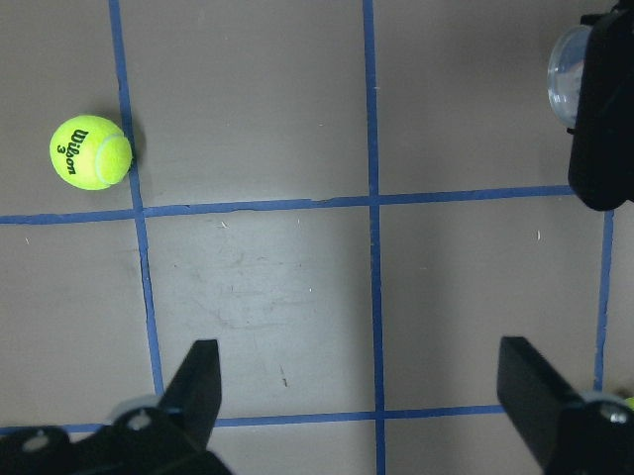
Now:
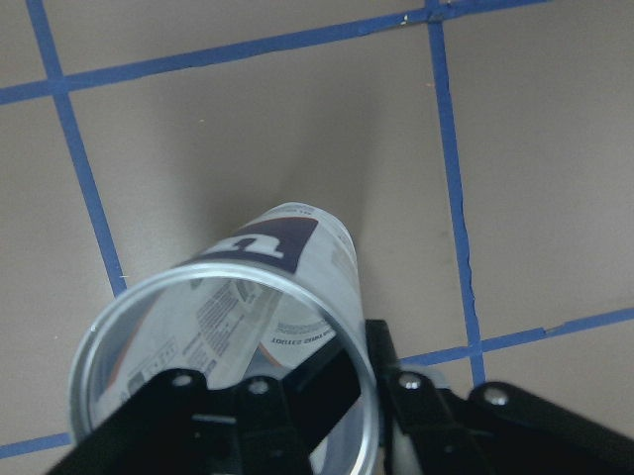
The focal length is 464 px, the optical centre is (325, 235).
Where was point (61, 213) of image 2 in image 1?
[346, 34]
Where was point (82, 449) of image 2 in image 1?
on the gripper
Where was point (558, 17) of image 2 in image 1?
out of view
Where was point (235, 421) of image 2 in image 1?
on the gripper
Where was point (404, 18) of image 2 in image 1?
out of view
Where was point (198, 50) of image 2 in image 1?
out of view
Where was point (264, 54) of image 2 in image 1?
out of view
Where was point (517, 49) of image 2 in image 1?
out of view
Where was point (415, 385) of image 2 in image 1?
on the gripper
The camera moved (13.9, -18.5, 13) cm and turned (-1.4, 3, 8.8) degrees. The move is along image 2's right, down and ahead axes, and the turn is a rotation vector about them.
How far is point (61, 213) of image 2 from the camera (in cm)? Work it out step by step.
Same point in image 1: (346, 34)
Lens distortion: small
Corrected for the turn = (346, 34) rotated by (1.4, -3, -8.8) degrees = (290, 21)
Parallax in x = 290 - 61 = 229 px
Pixels from centre = 290 - 325 = -35 px
Depth = (focal length * move right - pixels from centre * move ahead) / parallax = (464 * 13.9 - (-35) * 13) / 229 = (6449.6 - (-455)) / 229 = 6904.6 / 229 = 30.2 cm
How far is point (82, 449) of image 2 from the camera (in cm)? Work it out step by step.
Same point in image 1: it moves with the camera, so can't triangulate
Depth by eye ~ 9.0 cm
